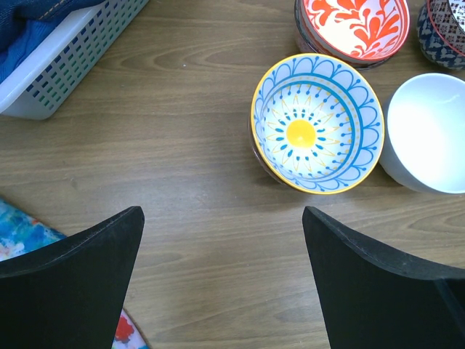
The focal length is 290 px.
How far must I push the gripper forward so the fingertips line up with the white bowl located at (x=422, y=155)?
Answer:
That'd be 130 mm.
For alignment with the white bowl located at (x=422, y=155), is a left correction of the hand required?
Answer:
No.
